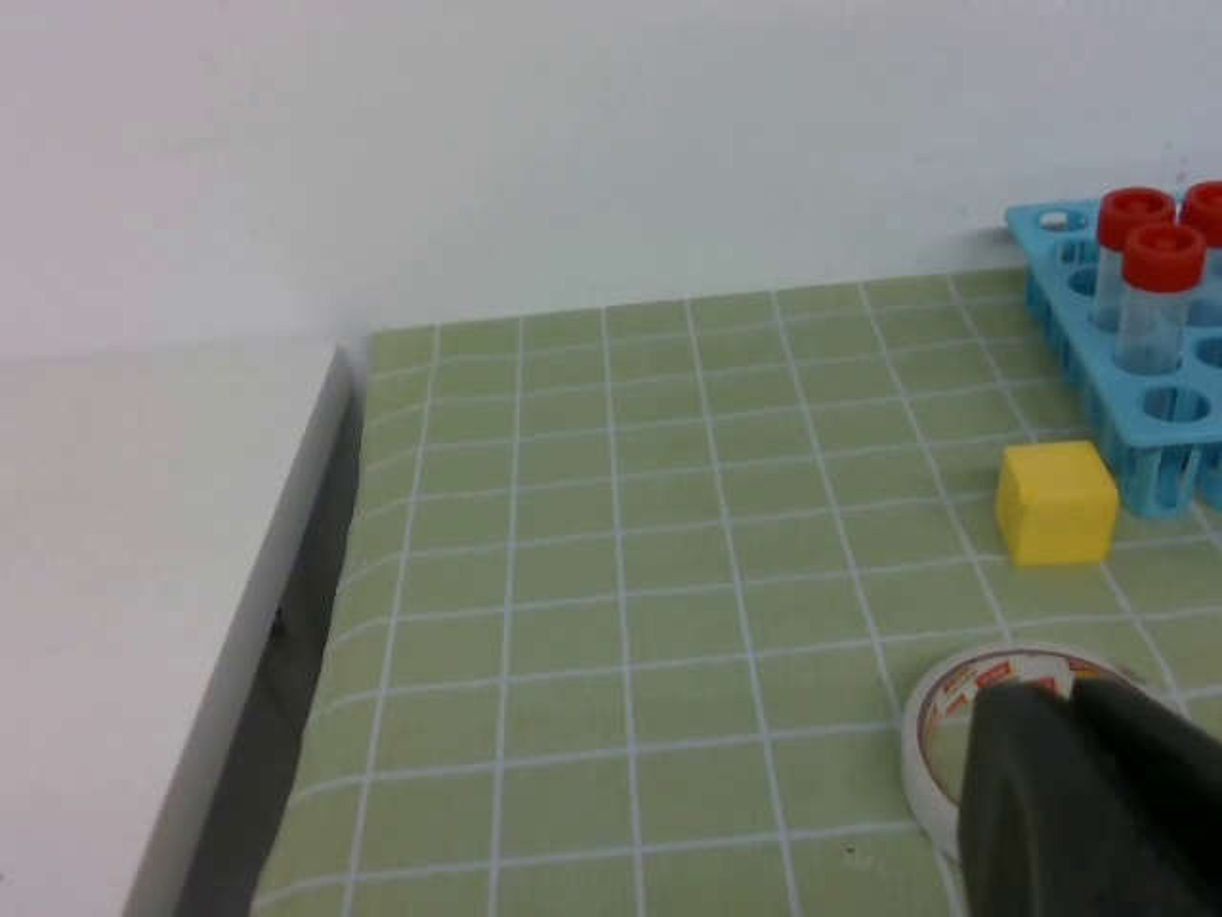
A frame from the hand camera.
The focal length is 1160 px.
A grasp on the yellow cube at 1058,497 requires a jaw opening of about 5.0 cm.
From the lens, the test tube at 1165,253 is about 46.2 cm away.
A straight line from the yellow cube at 1058,497 to the test tube at 1165,253 would be 10.4 cm long.
